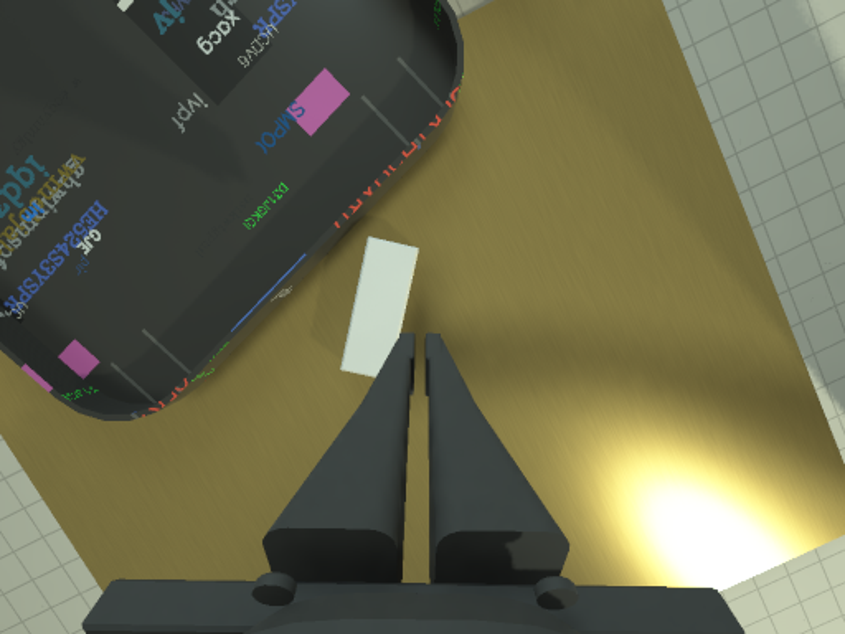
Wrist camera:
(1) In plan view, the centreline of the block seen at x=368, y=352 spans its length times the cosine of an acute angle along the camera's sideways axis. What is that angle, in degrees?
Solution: 77 degrees
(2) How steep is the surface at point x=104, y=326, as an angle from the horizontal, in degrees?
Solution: 0 degrees
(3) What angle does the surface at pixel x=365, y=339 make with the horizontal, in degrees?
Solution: 0 degrees
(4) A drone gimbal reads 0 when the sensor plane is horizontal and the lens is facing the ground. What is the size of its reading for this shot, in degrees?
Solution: 6 degrees
